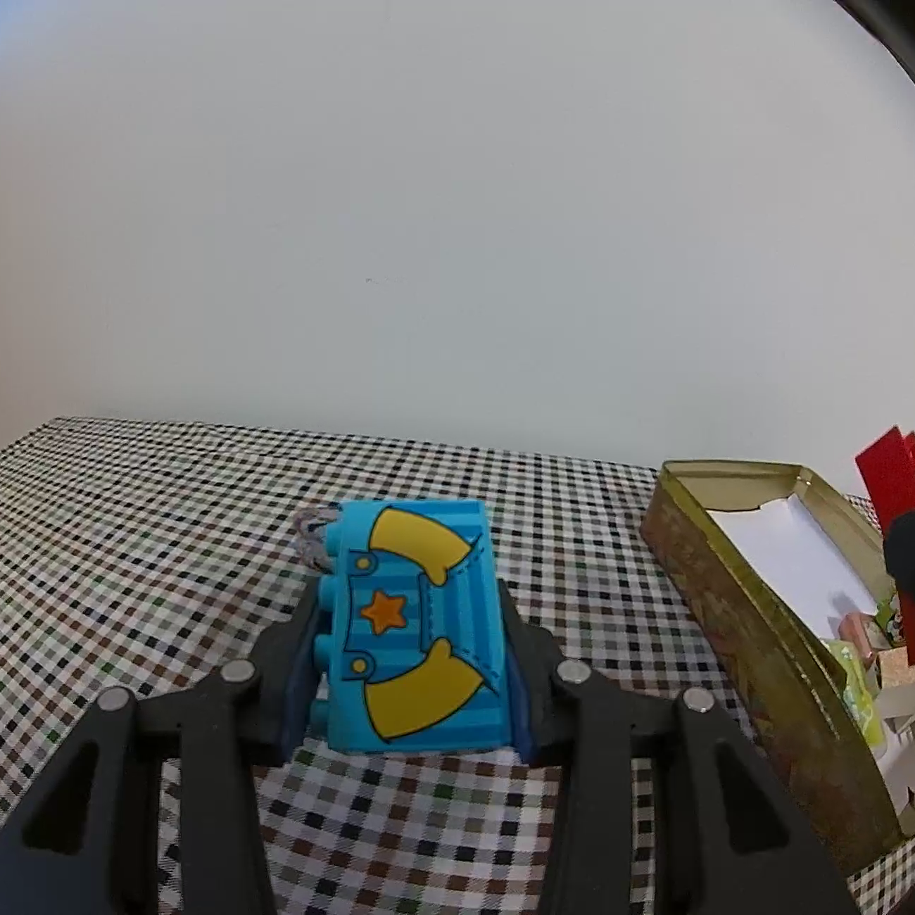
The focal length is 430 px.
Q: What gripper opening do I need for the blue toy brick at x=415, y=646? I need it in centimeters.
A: 3.9 centimeters
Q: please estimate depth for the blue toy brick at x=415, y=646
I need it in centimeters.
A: 9.1 centimeters
